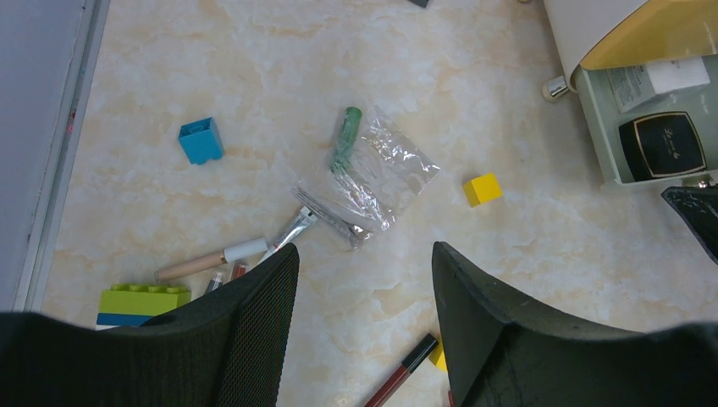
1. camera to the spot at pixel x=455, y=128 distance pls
0.391m.
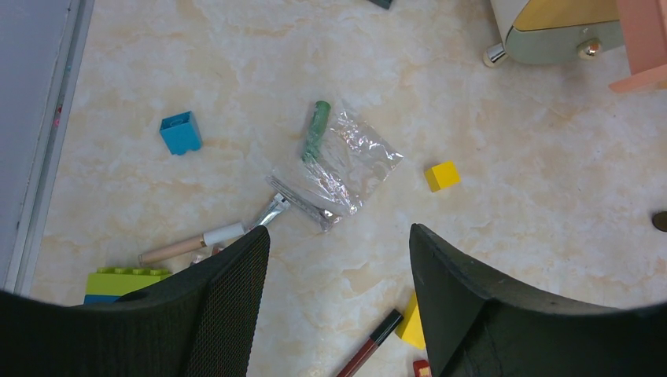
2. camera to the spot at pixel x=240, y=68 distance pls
0.387m.
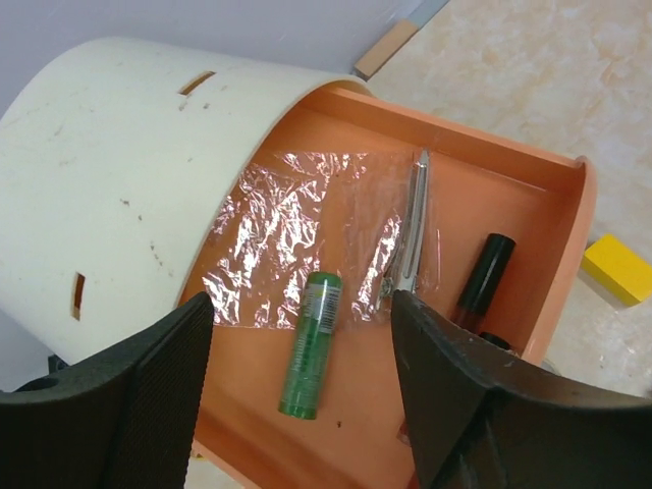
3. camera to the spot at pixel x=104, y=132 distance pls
0.204m.
